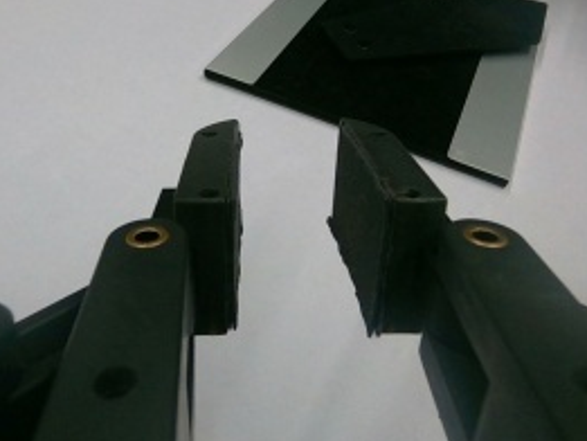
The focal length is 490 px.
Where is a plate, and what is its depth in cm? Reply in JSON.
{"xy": [289, 73], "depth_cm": 26.5}
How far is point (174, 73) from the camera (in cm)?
26.5
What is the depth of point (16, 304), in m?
0.17
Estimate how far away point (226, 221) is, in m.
0.08
